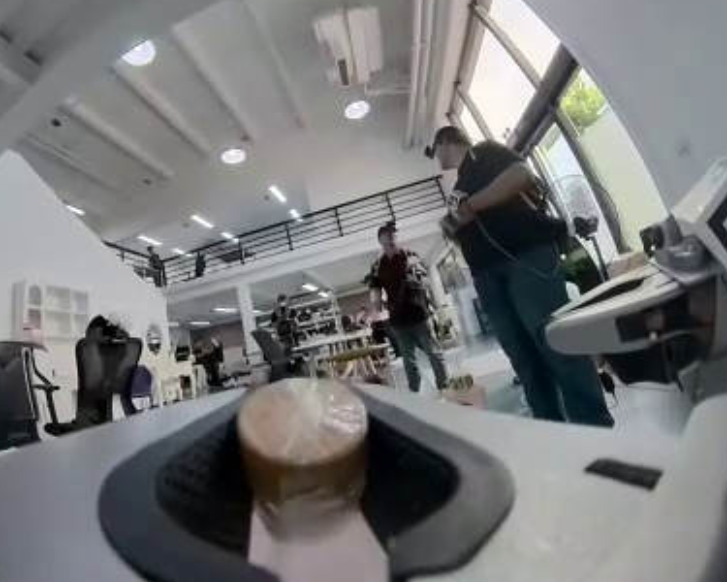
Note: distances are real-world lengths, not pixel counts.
Q: distance between point x=212, y=33 and point x=307, y=222?

Approximately 4.4 metres

closest to cam between point x=132, y=68 and point x=274, y=247?

Point x=132, y=68

In three-dimensional space, how far apart are point x=361, y=96 and point x=274, y=247?

Approximately 4.2 metres

How far is point x=307, y=222 from where the picture was taken?

Approximately 6.6 metres

